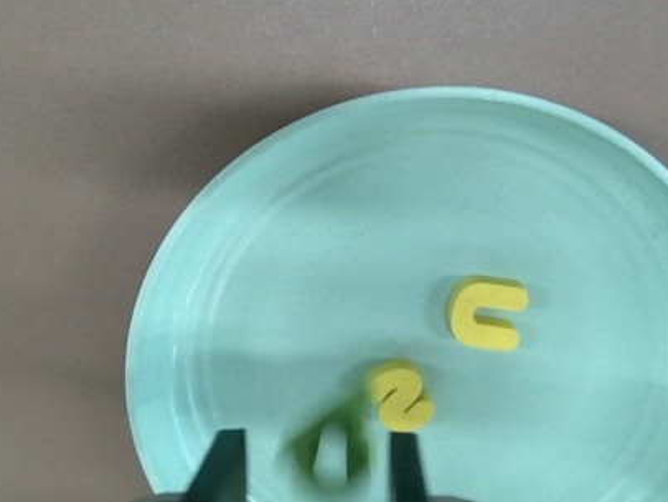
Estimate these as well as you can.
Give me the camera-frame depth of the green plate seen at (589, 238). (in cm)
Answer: Its depth is about 20.5 centimetres.
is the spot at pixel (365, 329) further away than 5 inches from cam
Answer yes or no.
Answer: Yes
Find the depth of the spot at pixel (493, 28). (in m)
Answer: 0.193 metres or so.
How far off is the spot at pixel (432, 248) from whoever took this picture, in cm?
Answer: 21.1 centimetres or so.
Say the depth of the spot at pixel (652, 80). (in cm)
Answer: 19.5 centimetres.
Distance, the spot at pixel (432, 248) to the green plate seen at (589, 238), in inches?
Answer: roughly 2.0 inches
